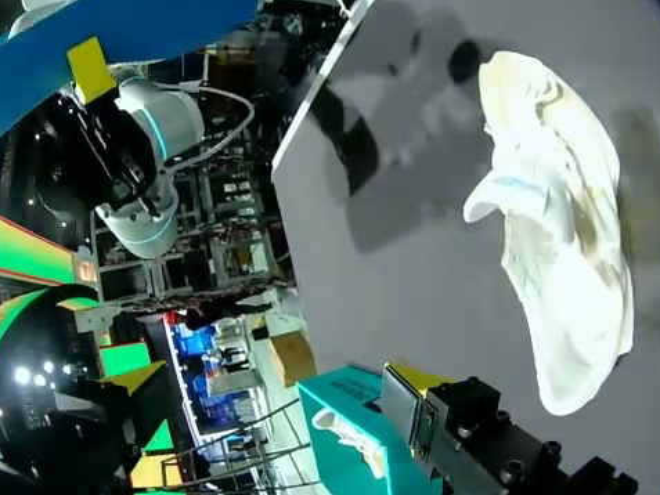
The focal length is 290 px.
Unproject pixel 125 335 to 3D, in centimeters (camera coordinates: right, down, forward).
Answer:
(-442.6, 190.4, 504.7)

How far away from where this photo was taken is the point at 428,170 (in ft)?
1.217

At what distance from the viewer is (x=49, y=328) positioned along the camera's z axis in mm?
3333

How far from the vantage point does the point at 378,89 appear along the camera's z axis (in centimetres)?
41.8

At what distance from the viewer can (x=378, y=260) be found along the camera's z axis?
1.687 feet

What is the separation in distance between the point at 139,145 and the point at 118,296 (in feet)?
7.217

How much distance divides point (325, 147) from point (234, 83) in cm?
287.8

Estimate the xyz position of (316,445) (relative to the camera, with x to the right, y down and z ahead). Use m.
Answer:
(-0.018, 0.483, 0.598)

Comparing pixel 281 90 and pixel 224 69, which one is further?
pixel 224 69

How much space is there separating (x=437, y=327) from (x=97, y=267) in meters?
2.295

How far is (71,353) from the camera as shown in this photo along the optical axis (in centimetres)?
375.9

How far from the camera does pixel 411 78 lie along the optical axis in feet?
1.147

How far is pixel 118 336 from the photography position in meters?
4.958

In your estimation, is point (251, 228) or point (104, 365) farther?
point (104, 365)

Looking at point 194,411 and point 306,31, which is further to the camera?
point 194,411

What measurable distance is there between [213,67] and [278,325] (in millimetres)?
3619

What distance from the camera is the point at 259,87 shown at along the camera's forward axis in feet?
9.405

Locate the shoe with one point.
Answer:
(555, 224)
